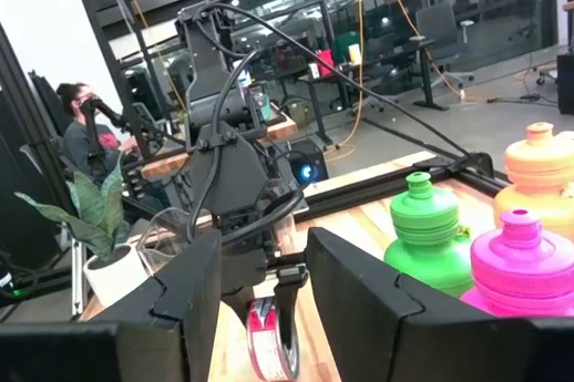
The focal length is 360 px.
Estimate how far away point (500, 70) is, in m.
4.20
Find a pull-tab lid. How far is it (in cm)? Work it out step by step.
Pixel: (423, 207)
Edges: (417, 173), (431, 243)
Size in the image = √((431 - 417)² + (243 - 173)²) = 71 px
Physical size ≈ 5.2 cm
Distance from the camera = focal length · physical size / size in the image = 360 · 5.2 / 71 = 26.4 cm
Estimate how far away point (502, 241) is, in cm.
19.2
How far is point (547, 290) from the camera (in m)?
0.17
